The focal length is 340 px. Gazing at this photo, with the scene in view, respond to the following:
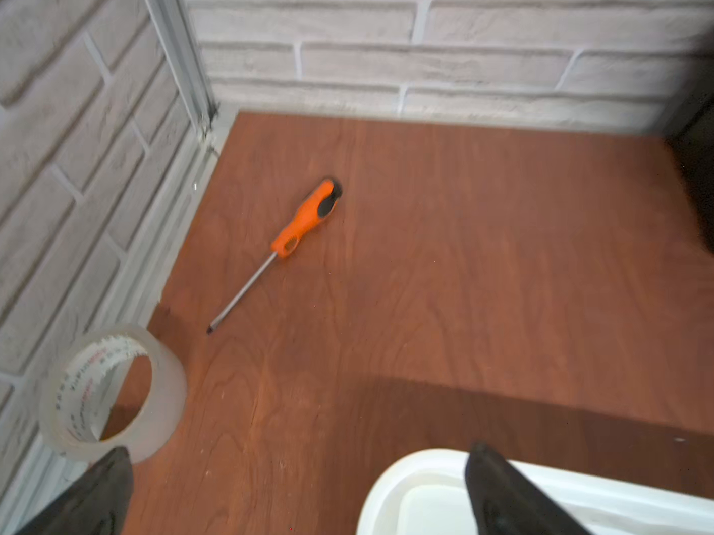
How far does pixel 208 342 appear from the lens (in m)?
0.307

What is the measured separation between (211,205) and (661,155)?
1.736 ft

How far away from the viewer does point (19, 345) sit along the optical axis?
249 millimetres

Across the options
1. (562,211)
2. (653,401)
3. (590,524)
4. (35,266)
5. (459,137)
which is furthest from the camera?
(459,137)

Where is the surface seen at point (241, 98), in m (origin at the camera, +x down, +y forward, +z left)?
(-0.244, 0.498, 0.180)

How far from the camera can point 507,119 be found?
499 millimetres

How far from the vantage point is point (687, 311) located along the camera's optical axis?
0.357 meters

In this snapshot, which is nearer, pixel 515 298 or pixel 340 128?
pixel 515 298

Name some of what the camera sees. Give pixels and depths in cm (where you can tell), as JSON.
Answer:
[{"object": "orange-handled screwdriver", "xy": [306, 221], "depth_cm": 35.5}, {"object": "clear tape roll", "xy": [112, 392]}]

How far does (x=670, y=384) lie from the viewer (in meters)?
0.322

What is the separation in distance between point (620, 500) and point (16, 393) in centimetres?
44.6

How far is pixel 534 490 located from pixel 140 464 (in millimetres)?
293

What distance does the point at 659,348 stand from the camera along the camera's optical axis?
33.8 cm

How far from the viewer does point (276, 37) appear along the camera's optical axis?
427 millimetres

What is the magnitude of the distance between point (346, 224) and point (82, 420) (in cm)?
30.3

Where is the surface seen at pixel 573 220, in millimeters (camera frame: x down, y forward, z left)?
(-47, 405, -226)

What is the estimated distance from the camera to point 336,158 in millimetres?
438

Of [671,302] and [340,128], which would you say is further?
[340,128]
